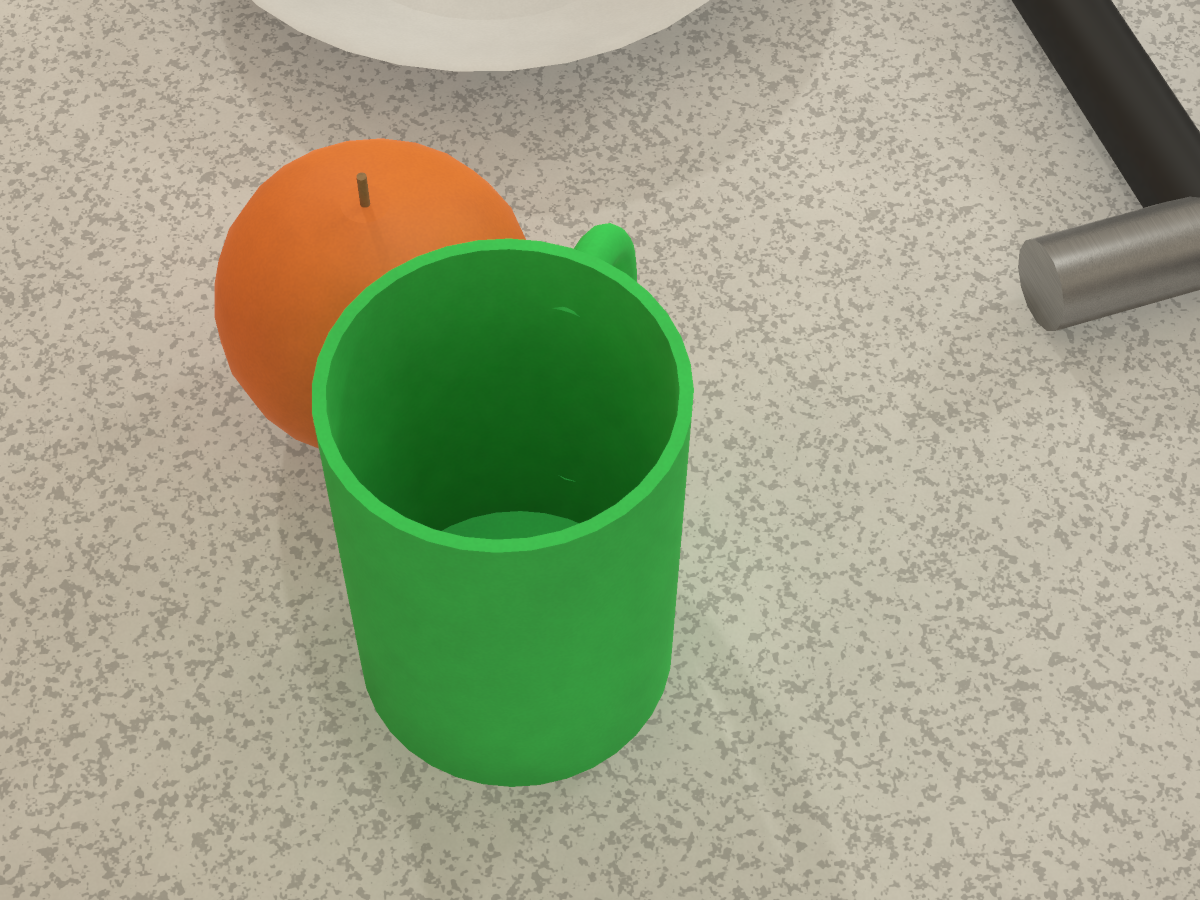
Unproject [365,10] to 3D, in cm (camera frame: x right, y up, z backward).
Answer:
(-7.3, 13.7, -62.9)

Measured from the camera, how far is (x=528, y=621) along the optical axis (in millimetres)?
426

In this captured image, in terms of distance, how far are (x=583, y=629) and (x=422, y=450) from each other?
82 millimetres

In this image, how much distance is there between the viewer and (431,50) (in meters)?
0.607

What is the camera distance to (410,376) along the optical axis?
469mm

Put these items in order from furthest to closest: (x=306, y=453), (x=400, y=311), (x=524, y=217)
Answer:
(x=524, y=217) > (x=306, y=453) > (x=400, y=311)

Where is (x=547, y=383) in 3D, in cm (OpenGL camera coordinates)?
(-1.3, 1.6, -48.4)

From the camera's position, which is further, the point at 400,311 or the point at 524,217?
the point at 524,217

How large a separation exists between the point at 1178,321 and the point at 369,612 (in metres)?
0.260

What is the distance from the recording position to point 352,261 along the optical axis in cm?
49.0

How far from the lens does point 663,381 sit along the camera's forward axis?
1.457 ft

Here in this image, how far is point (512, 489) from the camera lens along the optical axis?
0.526 m

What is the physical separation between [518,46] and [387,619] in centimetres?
23.2

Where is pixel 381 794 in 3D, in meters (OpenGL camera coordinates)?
(-0.054, -0.084, -0.495)

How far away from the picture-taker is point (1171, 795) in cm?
49.7

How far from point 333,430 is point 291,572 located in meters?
0.104

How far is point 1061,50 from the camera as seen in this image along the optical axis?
0.611m

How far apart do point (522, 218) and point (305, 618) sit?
0.472 feet

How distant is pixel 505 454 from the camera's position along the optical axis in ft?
1.679

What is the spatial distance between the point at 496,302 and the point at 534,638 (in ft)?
0.259

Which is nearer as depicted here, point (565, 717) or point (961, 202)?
point (565, 717)

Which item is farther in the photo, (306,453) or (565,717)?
(306,453)

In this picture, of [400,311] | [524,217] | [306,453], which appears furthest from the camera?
[524,217]
